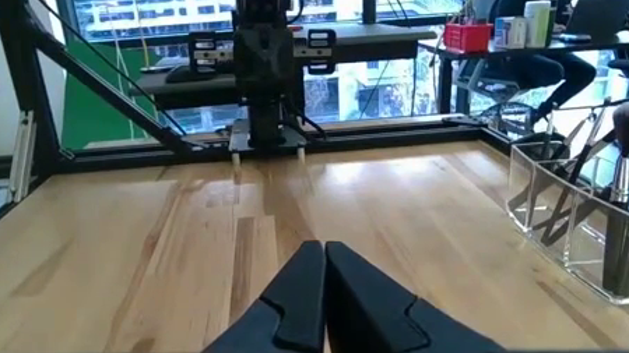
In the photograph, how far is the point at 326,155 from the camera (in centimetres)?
75.1

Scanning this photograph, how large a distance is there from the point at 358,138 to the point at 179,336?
495 millimetres

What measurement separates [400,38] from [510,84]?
2.31 m

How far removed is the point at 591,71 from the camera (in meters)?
2.99

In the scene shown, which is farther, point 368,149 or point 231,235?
point 368,149

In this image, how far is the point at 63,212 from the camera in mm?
579

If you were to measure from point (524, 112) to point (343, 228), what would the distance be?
3179 millimetres

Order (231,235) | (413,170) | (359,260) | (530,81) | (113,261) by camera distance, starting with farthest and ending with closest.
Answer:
1. (530,81)
2. (413,170)
3. (231,235)
4. (113,261)
5. (359,260)

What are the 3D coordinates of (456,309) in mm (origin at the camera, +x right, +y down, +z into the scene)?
(115, 108, 376)

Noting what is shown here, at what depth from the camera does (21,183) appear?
638mm

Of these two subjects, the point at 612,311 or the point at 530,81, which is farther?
the point at 530,81

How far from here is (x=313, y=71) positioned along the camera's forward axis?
23.13 inches

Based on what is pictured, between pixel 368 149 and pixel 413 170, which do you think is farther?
pixel 368 149

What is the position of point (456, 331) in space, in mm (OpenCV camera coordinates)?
(20, 22, 66)

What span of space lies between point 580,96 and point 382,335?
13.446 ft

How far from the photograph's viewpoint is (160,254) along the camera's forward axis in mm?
471

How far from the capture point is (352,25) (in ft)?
5.01

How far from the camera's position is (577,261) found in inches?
16.75

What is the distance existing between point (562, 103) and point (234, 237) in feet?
11.32

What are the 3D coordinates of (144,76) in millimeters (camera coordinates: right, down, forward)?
(-476, -282, 1246)

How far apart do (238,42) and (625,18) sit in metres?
2.83

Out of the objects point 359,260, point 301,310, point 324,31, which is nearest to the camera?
point 301,310

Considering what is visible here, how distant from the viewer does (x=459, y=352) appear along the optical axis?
2.34 inches
